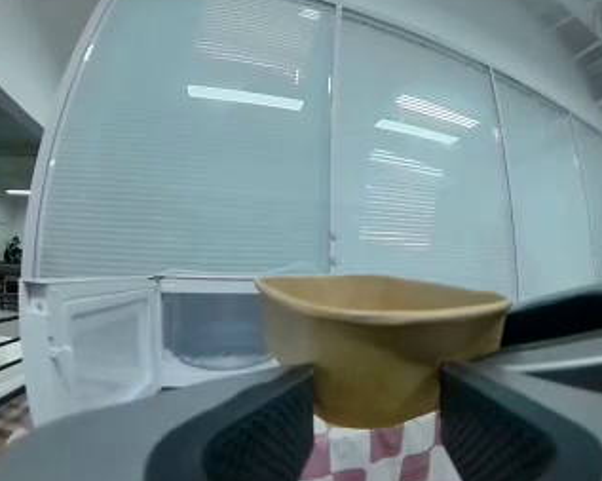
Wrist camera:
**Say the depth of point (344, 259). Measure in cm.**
107.4 cm.

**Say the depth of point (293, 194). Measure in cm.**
106.8 cm.

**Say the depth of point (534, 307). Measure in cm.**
12.9 cm.

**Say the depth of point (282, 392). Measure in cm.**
7.9 cm.

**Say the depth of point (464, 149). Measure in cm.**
125.4 cm.

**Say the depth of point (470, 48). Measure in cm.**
135.8 cm.

